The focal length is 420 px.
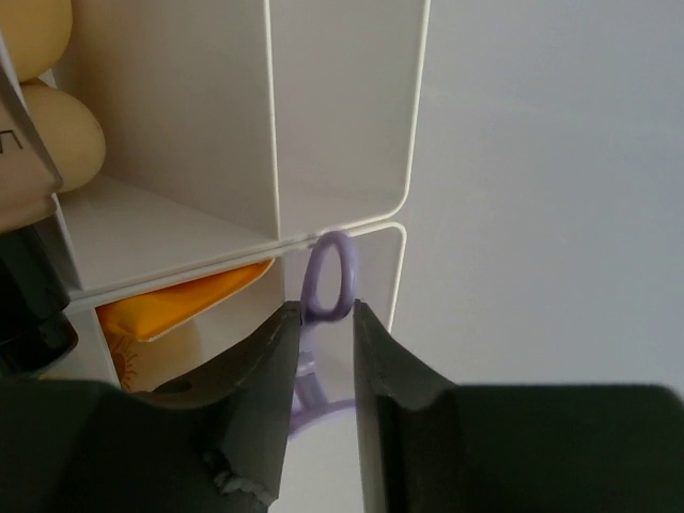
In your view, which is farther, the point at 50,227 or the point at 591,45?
the point at 591,45

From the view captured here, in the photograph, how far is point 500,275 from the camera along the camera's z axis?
0.308 metres

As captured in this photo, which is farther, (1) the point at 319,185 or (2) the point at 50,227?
(1) the point at 319,185

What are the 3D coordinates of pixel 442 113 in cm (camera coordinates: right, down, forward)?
(8.0, -11.9, 33.4)

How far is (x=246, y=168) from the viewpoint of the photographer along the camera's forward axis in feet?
0.407

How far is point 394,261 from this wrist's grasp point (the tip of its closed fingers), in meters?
0.037

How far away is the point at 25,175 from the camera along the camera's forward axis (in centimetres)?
7.9

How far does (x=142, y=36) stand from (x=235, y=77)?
0.037 metres

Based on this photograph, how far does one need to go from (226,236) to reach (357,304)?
0.047 metres

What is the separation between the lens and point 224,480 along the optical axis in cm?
6.5

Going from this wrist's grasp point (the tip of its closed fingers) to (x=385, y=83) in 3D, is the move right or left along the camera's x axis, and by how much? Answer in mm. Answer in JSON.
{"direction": "right", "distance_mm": 20}

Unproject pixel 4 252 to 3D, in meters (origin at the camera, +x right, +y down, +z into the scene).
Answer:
(-0.064, -0.002, 0.079)

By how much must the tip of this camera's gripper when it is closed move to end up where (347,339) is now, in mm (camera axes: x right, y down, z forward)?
(9, 20, 51)

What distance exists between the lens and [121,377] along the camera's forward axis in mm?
144

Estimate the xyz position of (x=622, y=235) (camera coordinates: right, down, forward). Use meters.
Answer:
(0.185, -0.018, 0.274)

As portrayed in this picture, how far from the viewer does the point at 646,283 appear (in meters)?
0.267

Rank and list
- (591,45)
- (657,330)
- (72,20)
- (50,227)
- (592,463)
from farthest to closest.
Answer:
(591,45), (657,330), (72,20), (50,227), (592,463)

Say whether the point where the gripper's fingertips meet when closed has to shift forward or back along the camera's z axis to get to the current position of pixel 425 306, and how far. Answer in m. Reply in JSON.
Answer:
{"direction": "forward", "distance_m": 0.183}

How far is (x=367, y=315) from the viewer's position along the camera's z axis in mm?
124

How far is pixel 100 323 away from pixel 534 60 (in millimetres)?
326

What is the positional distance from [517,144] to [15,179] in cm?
30.7

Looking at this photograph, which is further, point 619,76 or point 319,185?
point 619,76

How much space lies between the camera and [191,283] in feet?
0.393

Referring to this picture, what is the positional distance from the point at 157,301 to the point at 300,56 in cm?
9.3

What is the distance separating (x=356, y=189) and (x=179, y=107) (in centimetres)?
6.5

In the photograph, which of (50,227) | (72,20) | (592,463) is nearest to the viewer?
(592,463)

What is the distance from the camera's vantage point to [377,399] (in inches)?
2.56
